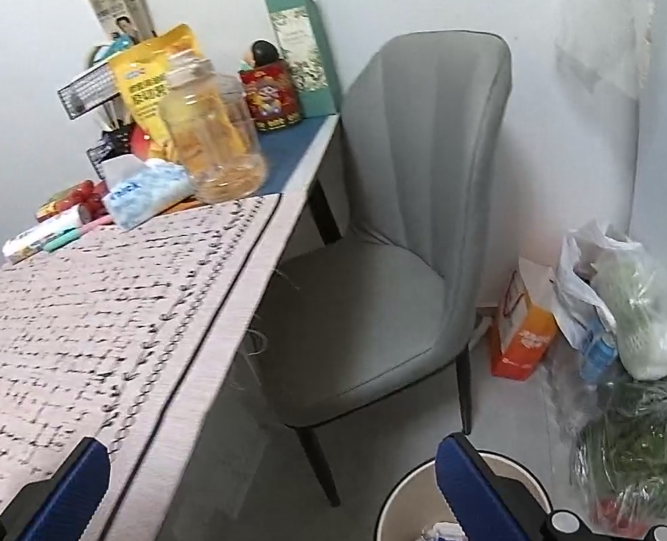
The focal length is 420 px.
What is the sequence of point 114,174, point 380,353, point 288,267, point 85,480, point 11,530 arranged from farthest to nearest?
point 288,267 → point 380,353 → point 114,174 → point 85,480 → point 11,530

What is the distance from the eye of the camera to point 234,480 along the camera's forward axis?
100.4 centimetres

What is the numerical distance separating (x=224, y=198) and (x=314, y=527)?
785 mm

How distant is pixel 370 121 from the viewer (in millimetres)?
844

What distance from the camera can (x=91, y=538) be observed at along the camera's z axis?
0.195 metres

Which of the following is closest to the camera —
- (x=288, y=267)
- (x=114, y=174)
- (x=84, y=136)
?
(x=114, y=174)

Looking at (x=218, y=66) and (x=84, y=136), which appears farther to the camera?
(x=84, y=136)

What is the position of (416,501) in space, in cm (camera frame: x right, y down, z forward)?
(13.6, 33.9, 54.3)

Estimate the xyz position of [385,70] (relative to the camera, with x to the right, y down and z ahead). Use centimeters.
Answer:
(11.9, -41.9, 79.2)

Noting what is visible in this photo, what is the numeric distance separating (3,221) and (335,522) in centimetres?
173.0

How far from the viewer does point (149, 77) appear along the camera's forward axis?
2.170 feet

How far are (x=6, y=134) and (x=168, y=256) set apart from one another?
1237 mm

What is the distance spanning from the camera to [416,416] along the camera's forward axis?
3.466 ft

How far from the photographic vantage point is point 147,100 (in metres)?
0.679

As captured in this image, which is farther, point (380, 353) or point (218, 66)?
point (218, 66)

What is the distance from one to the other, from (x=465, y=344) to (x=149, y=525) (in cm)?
63.2

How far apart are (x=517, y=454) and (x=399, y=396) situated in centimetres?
37.4

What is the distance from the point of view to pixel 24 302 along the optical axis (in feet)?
1.645

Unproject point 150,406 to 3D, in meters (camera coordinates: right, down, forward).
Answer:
(-0.142, 0.106, 0.289)

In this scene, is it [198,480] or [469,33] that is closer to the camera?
[469,33]

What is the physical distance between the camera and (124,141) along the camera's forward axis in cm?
87.1

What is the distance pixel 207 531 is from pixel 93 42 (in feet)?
4.555

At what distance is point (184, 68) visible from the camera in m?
0.483
